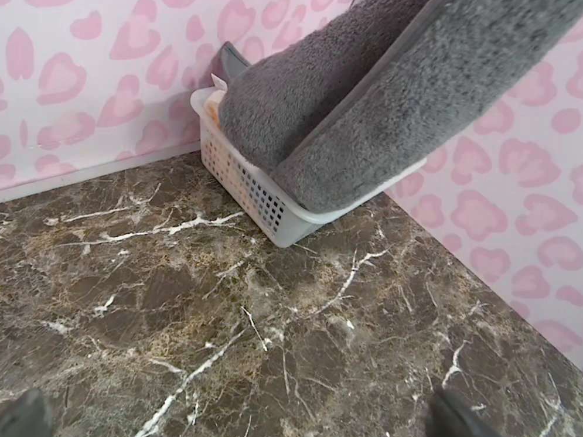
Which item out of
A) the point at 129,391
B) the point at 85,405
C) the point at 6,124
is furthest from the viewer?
the point at 6,124

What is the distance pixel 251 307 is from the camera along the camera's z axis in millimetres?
483

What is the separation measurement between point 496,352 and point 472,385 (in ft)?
0.28

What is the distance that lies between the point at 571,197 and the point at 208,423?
627 millimetres

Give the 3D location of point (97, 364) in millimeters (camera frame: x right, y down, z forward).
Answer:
(-188, 130, 366)

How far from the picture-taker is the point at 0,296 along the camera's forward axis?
14.22 inches

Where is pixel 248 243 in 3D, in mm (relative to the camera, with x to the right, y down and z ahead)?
(-64, 32, 548)

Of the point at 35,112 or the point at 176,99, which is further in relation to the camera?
the point at 176,99

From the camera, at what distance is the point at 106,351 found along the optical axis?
0.38 m

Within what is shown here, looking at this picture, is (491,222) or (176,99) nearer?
(176,99)

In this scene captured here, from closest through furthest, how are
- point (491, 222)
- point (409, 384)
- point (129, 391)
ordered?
point (129, 391) < point (409, 384) < point (491, 222)

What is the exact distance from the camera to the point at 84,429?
0.33 meters

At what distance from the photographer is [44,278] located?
0.39 meters

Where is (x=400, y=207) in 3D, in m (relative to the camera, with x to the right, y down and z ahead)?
(0.194, -0.023, 0.769)

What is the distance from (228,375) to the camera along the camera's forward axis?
0.42 meters

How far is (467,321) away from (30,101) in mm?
653

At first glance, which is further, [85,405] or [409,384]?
[409,384]

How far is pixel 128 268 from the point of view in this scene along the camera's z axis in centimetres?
44.2

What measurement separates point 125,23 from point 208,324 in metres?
0.35

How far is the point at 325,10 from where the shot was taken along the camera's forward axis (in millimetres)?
702

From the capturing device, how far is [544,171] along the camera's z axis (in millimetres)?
691

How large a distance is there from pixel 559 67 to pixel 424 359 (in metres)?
0.45

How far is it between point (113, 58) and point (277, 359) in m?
0.39
